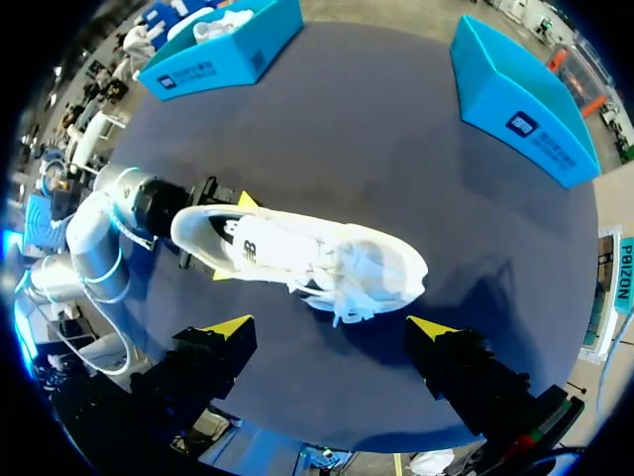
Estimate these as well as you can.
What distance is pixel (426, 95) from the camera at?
Around 28.7 cm.
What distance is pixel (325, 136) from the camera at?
Around 29.2 cm.
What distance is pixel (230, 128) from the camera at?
Around 31.0 cm.
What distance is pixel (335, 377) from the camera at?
Around 26.1 cm.
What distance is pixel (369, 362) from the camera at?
Around 26.0 cm.
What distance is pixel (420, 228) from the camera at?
Around 27.0 cm.
